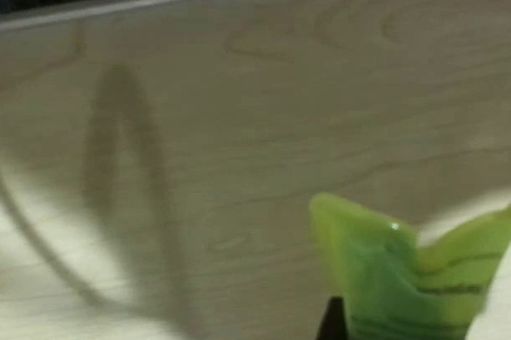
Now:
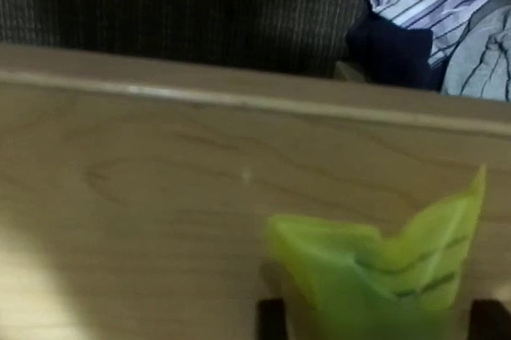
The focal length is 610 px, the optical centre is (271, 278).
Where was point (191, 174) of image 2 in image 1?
[449, 7]
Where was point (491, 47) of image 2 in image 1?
out of view
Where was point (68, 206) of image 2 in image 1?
[371, 53]
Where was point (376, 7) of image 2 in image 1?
out of view
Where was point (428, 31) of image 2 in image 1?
out of view
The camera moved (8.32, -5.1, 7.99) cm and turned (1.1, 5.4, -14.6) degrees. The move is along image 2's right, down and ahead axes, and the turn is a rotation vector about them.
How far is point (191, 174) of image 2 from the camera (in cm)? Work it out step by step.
Same point in image 1: (449, 7)
Lens distortion: small
Without the rotation = (449, 7) rotated by (-1.1, -5.4, 14.6) degrees = (446, 72)
Disparity in x = 446 - 191 = 255 px
Pixels from centre = 446 - 271 = 175 px
Depth = (focal length * move right - pixels from centre * move ahead) / disparity = (610 * 8.32 - 175 * 7.99) / 255 = (5075.2 - 1398.25) / 255 = 3676.95 / 255 = 14.4 cm
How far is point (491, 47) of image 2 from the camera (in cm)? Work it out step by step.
Same point in image 1: out of view, so can't triangulate
Estimated depth ~ 72.8 cm
